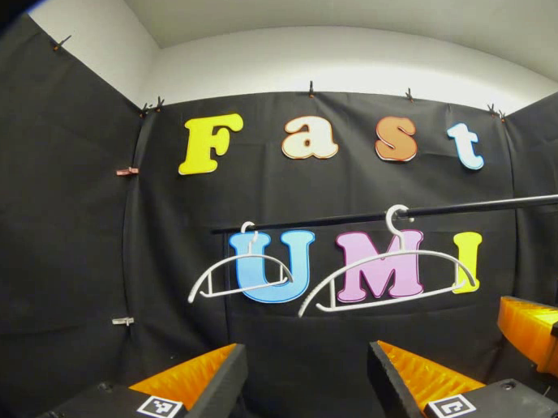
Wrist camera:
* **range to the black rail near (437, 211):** 15 inches
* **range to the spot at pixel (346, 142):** 41 inches
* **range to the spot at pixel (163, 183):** 41 inches
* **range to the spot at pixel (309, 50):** 59 inches
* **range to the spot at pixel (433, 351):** 28 inches
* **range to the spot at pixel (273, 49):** 61 inches
